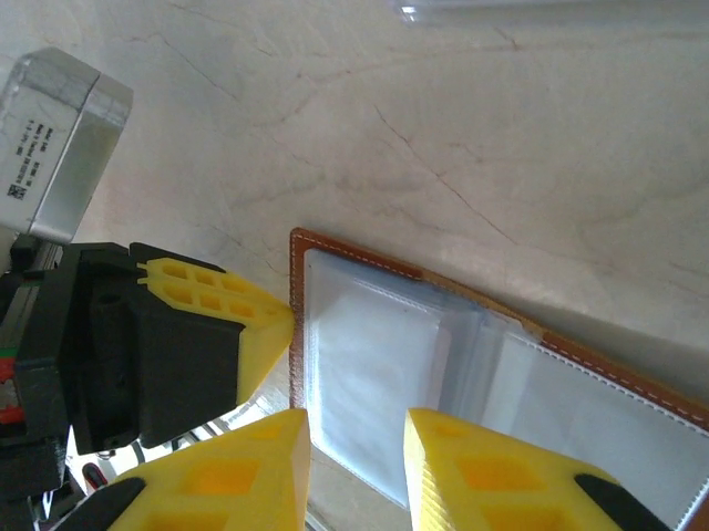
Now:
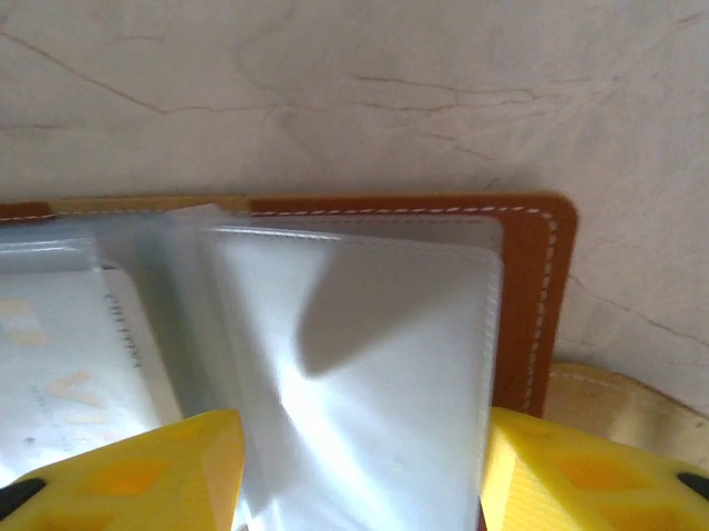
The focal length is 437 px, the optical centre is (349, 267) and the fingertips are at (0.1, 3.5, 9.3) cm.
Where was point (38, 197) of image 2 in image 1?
[418, 265]
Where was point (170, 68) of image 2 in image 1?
[531, 221]
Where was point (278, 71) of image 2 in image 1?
[608, 244]
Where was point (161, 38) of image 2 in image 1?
[533, 203]
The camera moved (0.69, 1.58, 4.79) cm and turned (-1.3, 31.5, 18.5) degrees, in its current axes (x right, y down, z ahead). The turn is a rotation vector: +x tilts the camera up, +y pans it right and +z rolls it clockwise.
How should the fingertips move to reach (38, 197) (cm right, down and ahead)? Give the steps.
In image 1: (418, 265)
Lens distortion: small
With the camera's turn undone = (418, 265) rotated by (1.3, -31.5, -18.5) degrees = (166, 272)
Parallax in x = 166 − 38 = 128 px
Pixels from centre = 166 − 349 = -183 px
Depth = (focal length × move right − pixels from centre × move ahead) ÷ parallax = (437 × 0.69 − (-183) × 4.79) ÷ 128 = (301.53 − (-876.57)) ÷ 128 = 1178.1 ÷ 128 = 9.2 cm
Right of the camera = (x − centre x) × depth ÷ focal length = (38 − 349) × 9.2 ÷ 437 = -6.5 cm
Down from the camera = (y − centre y) × depth ÷ focal length = (197 − 267) × 9.2 ÷ 437 = -1.5 cm
Offset = (right, down, depth) − fingertips = (-6.5, -1.5, 9.2) − (0.1, 3.5, 9.3) = (-6.6, -5.0, -0.1) cm
Between the fingers? no
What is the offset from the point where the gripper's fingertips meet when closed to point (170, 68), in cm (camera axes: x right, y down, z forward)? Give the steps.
In image 1: (531, 221)
Lens distortion: small
With the camera's turn undone = (531, 221) rotated by (1.3, -31.5, -18.5) degrees = (261, 199)
Parallax in y = 199 − 68 = 131 px
Pixels from centre = 199 − 267 = -68 px
Depth = (focal length × move down − pixels from centre × move ahead) ÷ parallax = (437 × 1.58 − (-68) × 4.79) ÷ 131 = (690.46 − (-325.72)) ÷ 131 = 1016.18 ÷ 131 = 7.8 cm
Right of the camera = (x − centre x) × depth ÷ focal length = (170 − 349) × 7.8 ÷ 437 = -3.2 cm
Down from the camera = (y − centre y) × depth ÷ focal length = (68 − 267) × 7.8 ÷ 437 = -3.6 cm
Offset = (right, down, depth) − fingertips = (-3.2, -3.6, 7.8) − (0.1, 3.5, 9.3) = (-3.3, -7.1, -1.5) cm
Between the fingers? no
